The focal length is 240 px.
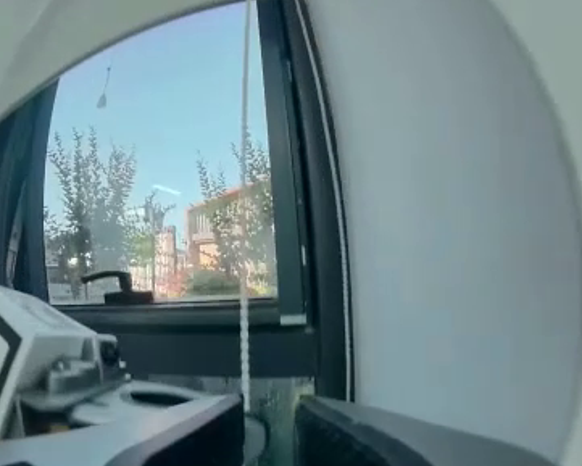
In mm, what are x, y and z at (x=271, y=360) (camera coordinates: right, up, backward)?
(-23, -162, -281)

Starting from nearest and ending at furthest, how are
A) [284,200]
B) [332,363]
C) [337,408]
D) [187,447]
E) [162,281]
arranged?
[187,447] < [337,408] < [332,363] < [284,200] < [162,281]

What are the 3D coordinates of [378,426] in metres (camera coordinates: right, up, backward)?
(0.030, -0.061, -0.062)

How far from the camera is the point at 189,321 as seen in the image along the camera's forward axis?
0.28 m

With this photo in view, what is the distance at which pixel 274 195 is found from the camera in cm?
31.0

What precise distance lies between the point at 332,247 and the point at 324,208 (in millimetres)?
43

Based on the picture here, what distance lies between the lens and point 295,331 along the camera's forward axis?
28.9cm

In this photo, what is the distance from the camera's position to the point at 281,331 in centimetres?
28.9

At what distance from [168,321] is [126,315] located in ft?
0.24

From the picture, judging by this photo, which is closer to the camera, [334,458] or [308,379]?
[334,458]

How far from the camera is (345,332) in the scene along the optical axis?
23.6 cm

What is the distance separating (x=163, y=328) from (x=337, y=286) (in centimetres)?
24.2

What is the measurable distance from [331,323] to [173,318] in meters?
0.20

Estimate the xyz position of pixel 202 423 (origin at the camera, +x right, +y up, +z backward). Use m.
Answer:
(-0.029, -0.062, -0.062)

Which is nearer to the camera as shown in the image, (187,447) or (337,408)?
(187,447)

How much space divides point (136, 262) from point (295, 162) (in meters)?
0.35

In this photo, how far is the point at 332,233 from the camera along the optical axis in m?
0.26

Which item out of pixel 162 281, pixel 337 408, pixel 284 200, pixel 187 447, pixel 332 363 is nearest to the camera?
pixel 187 447

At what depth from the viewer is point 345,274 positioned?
0.817 feet

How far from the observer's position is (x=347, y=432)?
0.198 ft

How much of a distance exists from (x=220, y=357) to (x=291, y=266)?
0.503ft

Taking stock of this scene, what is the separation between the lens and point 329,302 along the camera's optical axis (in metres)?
0.24

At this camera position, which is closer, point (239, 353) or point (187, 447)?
point (187, 447)
